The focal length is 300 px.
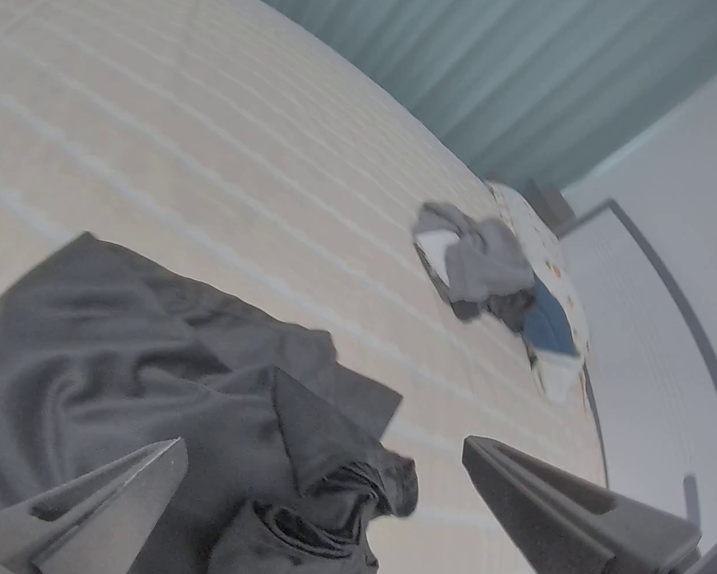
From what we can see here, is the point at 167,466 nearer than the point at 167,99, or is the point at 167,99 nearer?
the point at 167,466

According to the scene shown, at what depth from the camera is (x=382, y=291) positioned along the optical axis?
37.0 centimetres

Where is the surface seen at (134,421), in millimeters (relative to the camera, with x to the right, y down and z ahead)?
(-116, 71, 124)

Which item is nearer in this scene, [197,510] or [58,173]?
[197,510]

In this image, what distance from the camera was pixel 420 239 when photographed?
47.6cm

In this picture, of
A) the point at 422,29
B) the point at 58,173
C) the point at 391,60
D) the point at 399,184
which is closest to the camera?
the point at 58,173

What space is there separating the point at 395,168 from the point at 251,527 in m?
0.639

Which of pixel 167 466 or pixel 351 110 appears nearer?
pixel 167 466

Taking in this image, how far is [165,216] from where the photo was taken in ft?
0.731

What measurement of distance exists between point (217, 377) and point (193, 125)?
0.292 meters

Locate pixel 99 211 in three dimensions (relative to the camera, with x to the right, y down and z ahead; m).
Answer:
(-0.201, -0.062, 0.182)

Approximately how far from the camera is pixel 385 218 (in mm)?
471

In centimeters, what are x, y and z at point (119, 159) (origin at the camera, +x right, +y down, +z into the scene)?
(-21.5, -12.1, 21.3)

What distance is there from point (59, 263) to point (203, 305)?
0.339 feet

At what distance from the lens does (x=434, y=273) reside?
0.476 meters

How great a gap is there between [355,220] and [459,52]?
4.282 feet

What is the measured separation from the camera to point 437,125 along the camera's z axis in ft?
4.665

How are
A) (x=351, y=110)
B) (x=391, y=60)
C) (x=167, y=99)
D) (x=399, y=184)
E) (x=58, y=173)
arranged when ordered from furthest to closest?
1. (x=391, y=60)
2. (x=351, y=110)
3. (x=399, y=184)
4. (x=167, y=99)
5. (x=58, y=173)

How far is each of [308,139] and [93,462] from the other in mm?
477

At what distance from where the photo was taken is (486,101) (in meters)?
1.294

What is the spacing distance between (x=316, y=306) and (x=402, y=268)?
18.0 centimetres

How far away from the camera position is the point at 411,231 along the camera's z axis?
0.511 m

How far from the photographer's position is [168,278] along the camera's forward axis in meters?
0.191
